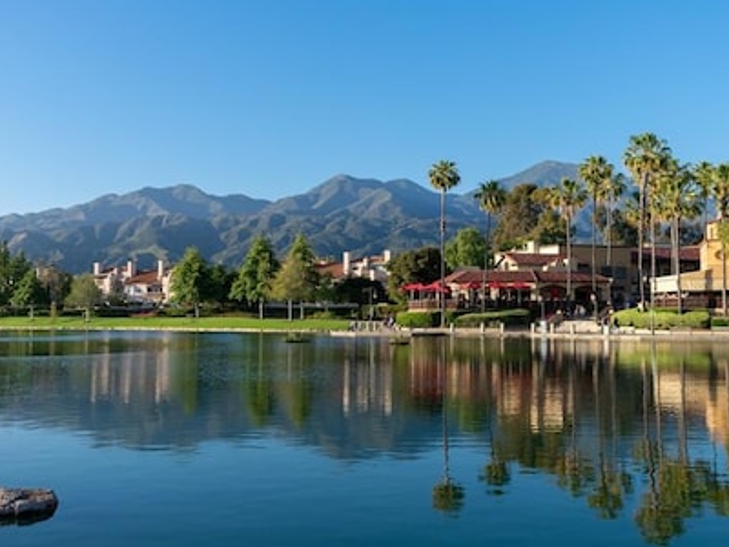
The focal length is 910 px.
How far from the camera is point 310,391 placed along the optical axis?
122 feet

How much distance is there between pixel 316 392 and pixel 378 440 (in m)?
12.2

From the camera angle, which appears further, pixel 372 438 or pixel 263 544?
pixel 372 438

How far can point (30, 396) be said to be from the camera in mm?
36045

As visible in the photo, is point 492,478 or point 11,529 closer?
point 11,529

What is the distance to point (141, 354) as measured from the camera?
6152cm

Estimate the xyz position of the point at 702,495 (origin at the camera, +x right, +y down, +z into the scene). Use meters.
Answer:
(6.38, 4.18, 17.49)

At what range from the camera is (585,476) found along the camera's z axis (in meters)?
19.2

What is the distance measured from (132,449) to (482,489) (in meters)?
9.67

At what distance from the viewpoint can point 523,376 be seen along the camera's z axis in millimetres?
41970

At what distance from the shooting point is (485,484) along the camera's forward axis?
738 inches

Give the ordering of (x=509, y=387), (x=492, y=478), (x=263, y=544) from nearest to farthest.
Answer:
(x=263, y=544) → (x=492, y=478) → (x=509, y=387)

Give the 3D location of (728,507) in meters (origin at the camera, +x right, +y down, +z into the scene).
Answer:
(6.48, 4.17, 16.52)

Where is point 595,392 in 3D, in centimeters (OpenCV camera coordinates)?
(862, 446, 3442)

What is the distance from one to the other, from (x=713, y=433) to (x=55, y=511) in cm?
1681

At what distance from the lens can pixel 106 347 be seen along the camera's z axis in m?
72.0

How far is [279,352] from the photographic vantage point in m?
61.9

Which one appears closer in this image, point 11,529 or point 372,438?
point 11,529

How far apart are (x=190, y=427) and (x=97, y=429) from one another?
8.89 feet

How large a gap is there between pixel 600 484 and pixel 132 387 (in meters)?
25.5

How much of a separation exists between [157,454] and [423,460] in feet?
21.6

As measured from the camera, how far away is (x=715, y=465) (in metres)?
20.2

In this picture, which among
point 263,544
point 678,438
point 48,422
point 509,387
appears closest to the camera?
point 263,544
